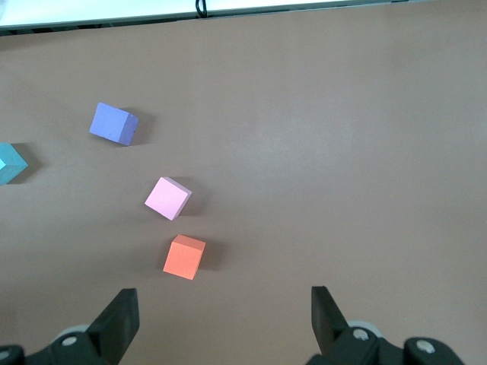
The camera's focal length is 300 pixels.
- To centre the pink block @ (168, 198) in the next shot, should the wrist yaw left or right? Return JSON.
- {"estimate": "left"}
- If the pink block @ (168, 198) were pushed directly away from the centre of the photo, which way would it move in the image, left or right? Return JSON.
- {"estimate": "left"}
